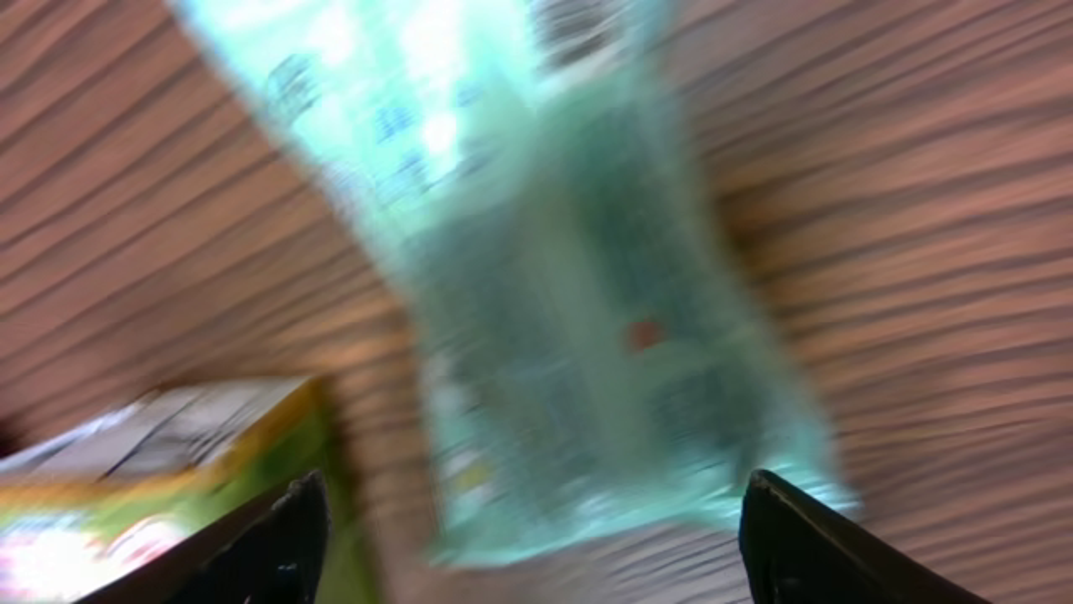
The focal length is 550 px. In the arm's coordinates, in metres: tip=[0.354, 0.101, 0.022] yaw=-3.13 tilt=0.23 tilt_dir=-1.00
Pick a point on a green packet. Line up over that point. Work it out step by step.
Green packet: at (471, 114)
Going straight down, the gripper lands at: (547, 422)
Gap right in the image ~ -0.016 m
Gap up in the image ~ 0.067 m
Image right, in the arm's axes = (cos(yaw), sin(yaw)) = (cos(-3.13), sin(-3.13)) = (-1.000, -0.012)
Image up, in the arm's axes = (-sin(yaw), cos(yaw)) = (0.012, -1.000)
Move = gap right * image right + gap up * image up = -0.016 * (-1.000, -0.012) + 0.067 * (0.012, -1.000) = (0.017, -0.067) m
New position = tip + move = (0.354, 0.101) + (0.017, -0.067) = (0.371, 0.034) m
Distance to move = sqrt(0.017**2 + (-0.067)**2) = 0.069 m
Already lined up (within 0.02 m)? 0.069 >= 0.02, so no
